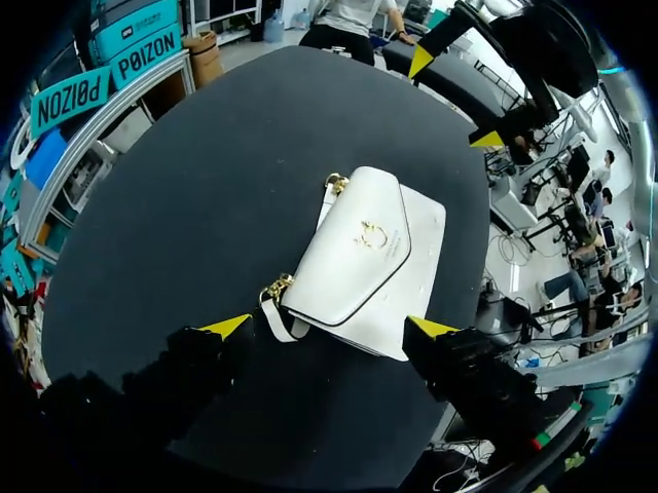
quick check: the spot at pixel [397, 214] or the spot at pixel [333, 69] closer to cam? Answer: the spot at pixel [397, 214]
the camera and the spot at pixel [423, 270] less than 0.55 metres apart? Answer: yep
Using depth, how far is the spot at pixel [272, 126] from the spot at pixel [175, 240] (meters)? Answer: 0.248 metres
